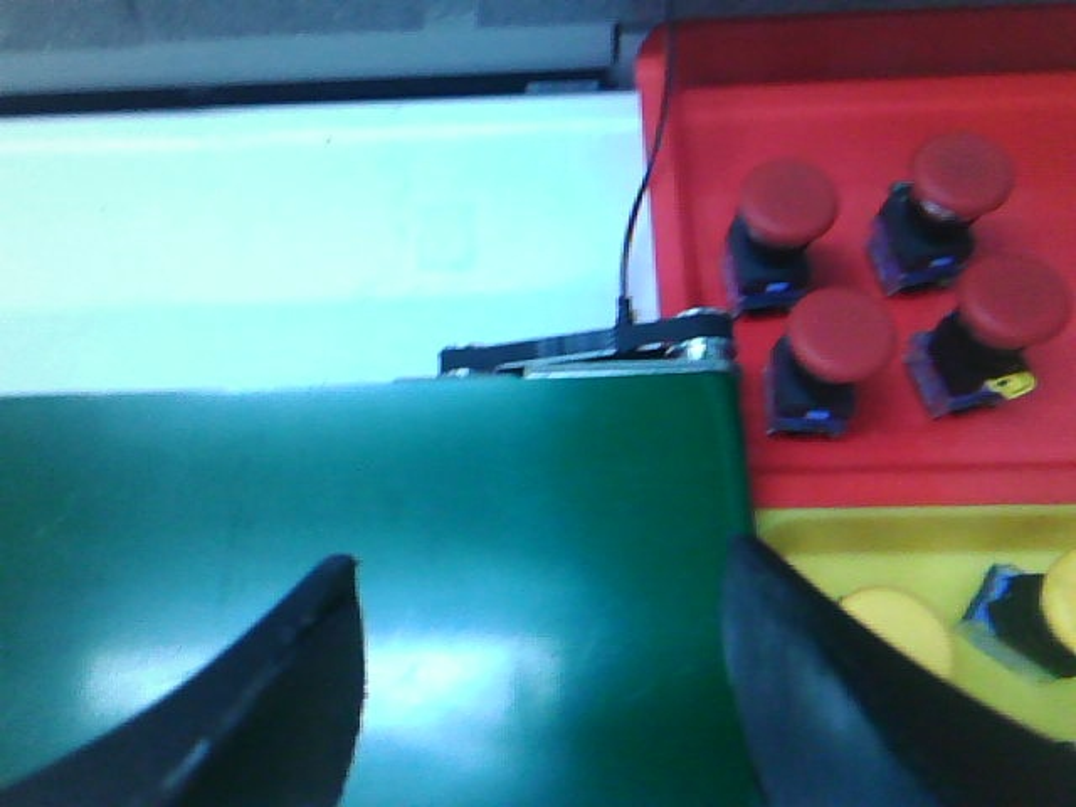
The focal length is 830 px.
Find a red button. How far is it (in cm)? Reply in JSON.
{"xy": [843, 335], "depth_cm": 29.5}
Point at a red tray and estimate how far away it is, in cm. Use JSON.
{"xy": [846, 93], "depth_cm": 42.7}
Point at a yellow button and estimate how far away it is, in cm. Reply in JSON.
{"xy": [891, 612], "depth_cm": 25.9}
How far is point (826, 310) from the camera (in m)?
0.30
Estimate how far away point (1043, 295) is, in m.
0.29
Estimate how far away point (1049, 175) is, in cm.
40.0
